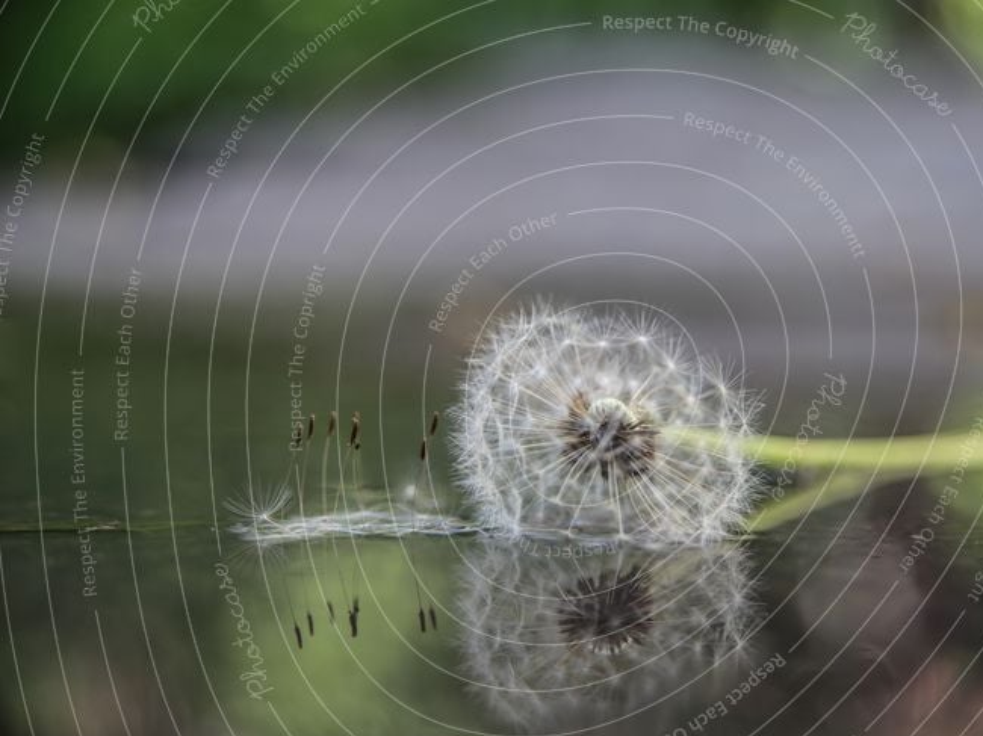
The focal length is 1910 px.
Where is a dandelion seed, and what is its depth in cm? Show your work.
Pixel: (602, 431)
Opposite edges: (463, 398), (750, 467)
Size in pixels = √((750 - 463)² + (467 - 398)²) = 295 px
True size ≈ 4.3 cm
Distance = focal length × true size / size in pixels = 1910 × 4.3 / 295 = 27.8 cm
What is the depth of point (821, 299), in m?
0.284
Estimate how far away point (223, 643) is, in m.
0.282
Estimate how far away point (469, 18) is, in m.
0.280
